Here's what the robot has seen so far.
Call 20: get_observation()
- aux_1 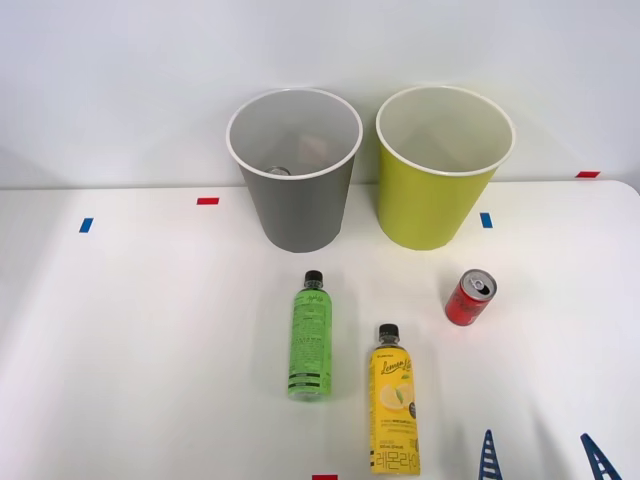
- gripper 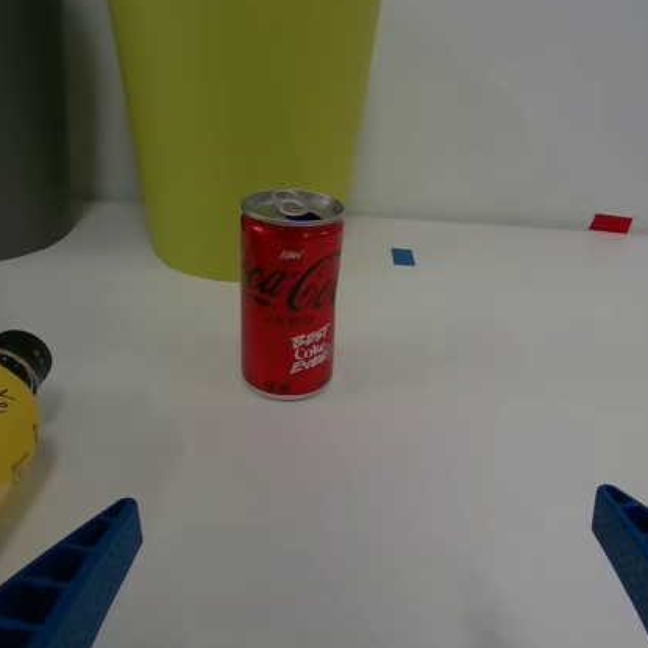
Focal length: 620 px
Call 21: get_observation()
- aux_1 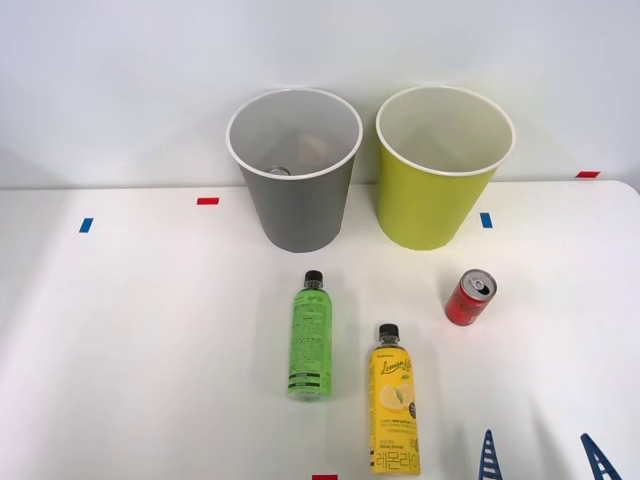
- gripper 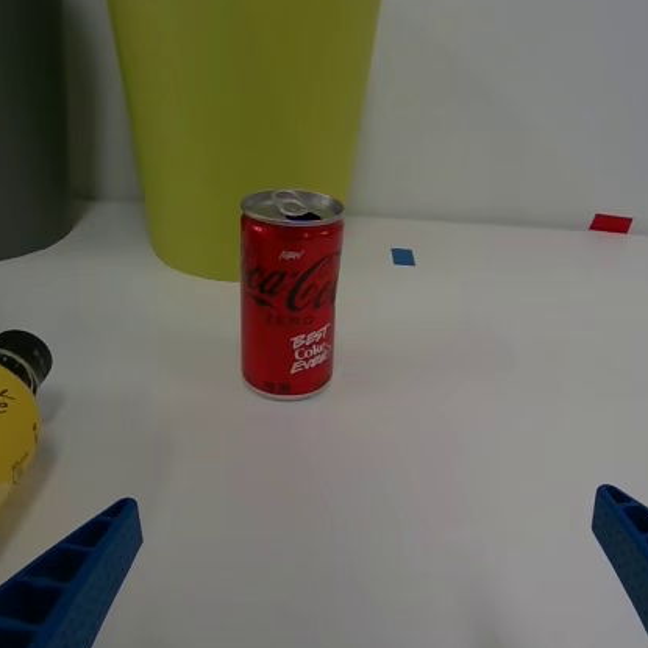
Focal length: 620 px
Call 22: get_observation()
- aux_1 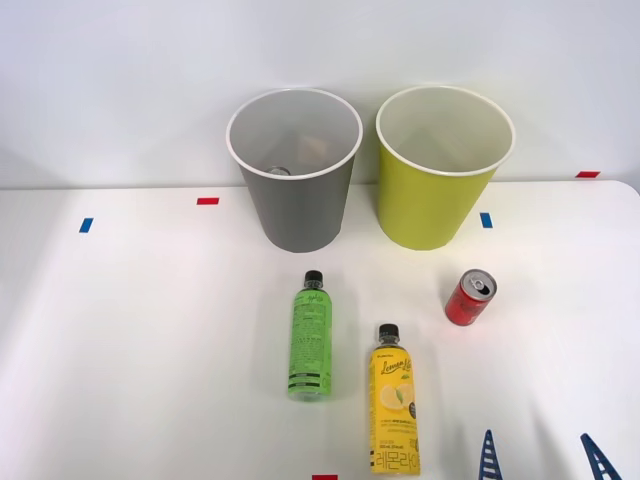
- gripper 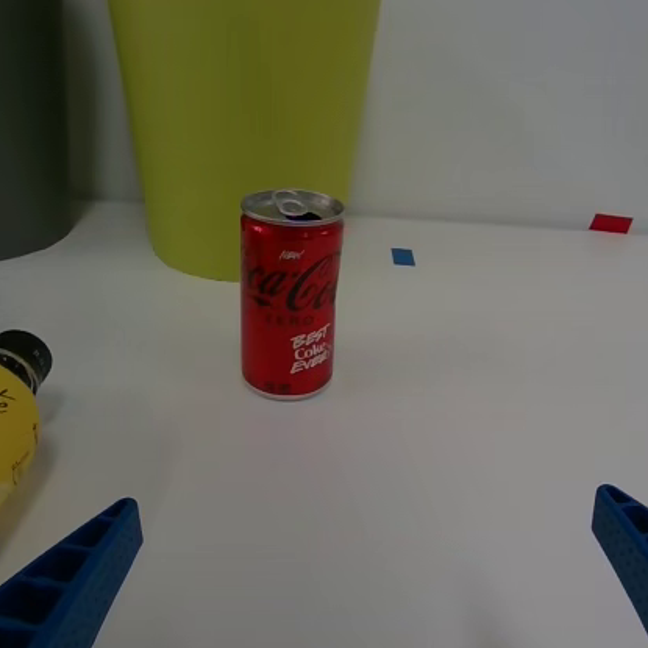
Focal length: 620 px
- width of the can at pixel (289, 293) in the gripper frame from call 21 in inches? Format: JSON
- {"result_in": 1.9}
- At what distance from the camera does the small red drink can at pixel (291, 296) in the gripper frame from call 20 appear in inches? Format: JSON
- {"result_in": 12.0}
